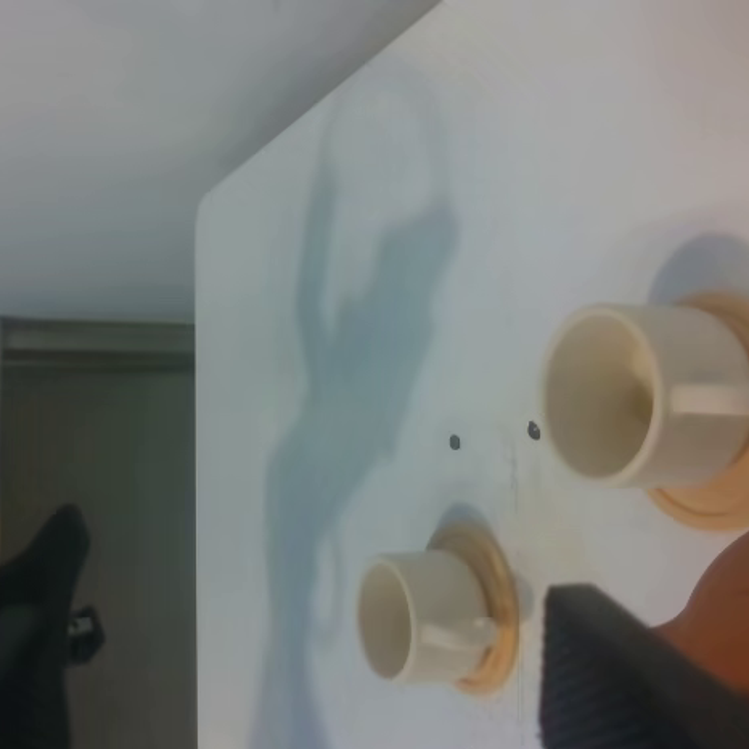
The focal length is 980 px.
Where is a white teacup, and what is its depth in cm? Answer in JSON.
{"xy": [428, 630], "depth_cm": 37.9}
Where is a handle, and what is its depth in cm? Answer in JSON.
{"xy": [474, 634], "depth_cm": 38.1}
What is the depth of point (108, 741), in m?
1.079
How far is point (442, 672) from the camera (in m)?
0.394
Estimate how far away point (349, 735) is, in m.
0.527
